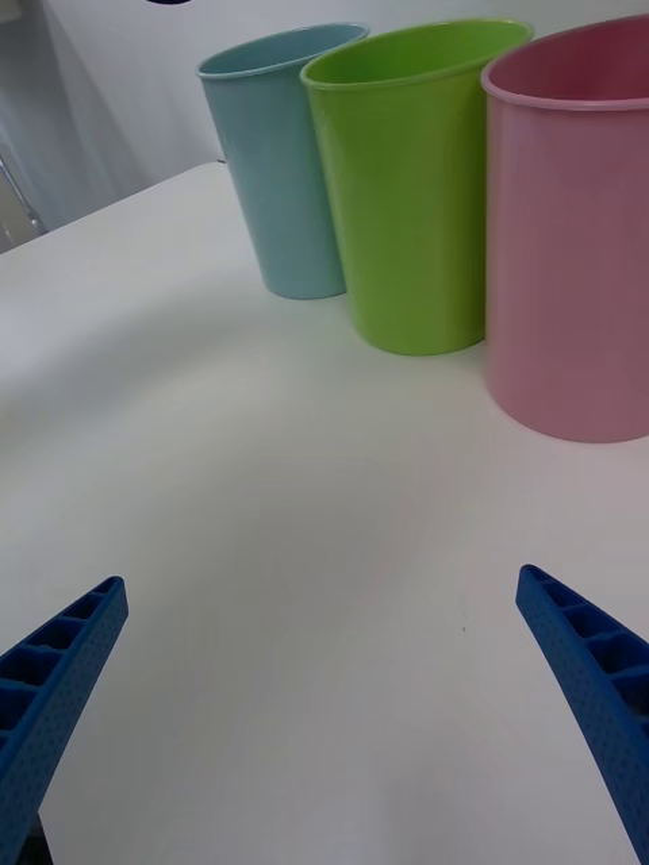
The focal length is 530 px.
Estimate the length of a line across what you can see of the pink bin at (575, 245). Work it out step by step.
True span ≈ 28.1 cm
Edge pixels: (565, 31), (565, 439)
Span in the image = 439 − 31 = 408 px
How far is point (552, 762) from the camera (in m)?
0.249
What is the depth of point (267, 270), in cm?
59.7
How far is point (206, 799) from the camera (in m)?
0.265
